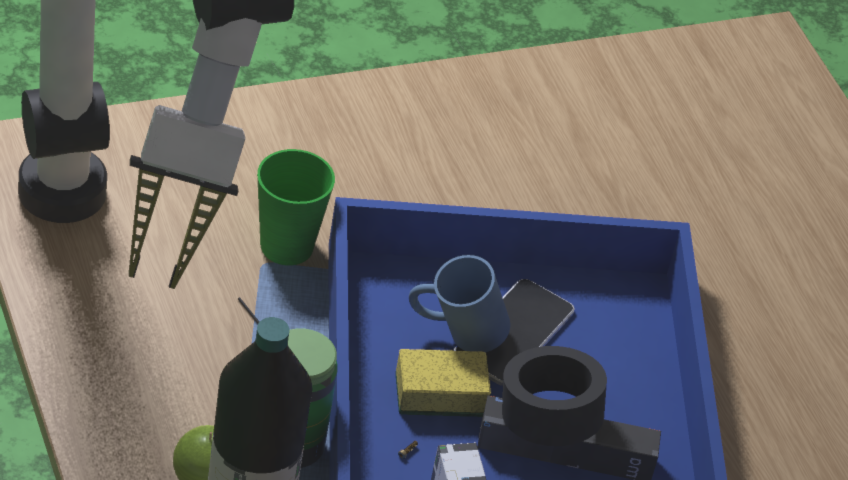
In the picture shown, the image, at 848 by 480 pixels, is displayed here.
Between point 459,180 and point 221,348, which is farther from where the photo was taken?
point 459,180

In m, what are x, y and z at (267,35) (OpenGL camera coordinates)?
(-0.256, 0.335, -4.118)

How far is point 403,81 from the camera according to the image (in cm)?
304.4

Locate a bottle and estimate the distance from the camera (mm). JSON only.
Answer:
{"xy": [261, 410], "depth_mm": 2332}

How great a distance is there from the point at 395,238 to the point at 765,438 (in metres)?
0.466

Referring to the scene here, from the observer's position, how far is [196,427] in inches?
100.37

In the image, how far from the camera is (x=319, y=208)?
8.986ft

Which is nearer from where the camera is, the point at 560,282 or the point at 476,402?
the point at 476,402

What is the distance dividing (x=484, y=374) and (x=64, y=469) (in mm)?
453

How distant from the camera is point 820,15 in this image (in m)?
4.347

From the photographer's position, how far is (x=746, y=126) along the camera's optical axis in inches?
120.84

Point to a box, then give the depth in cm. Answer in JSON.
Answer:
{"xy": [590, 454], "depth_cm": 262.8}

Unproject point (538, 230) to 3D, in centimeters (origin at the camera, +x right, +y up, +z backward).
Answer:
(12.8, 1.1, -281.1)

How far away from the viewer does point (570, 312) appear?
2794 millimetres

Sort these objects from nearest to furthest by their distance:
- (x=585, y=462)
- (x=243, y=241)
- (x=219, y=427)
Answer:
1. (x=219, y=427)
2. (x=585, y=462)
3. (x=243, y=241)

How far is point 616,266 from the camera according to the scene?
2857 millimetres

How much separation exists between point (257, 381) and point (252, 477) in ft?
0.389

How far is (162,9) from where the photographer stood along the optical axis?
4129 millimetres

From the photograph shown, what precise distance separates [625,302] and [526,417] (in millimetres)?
304
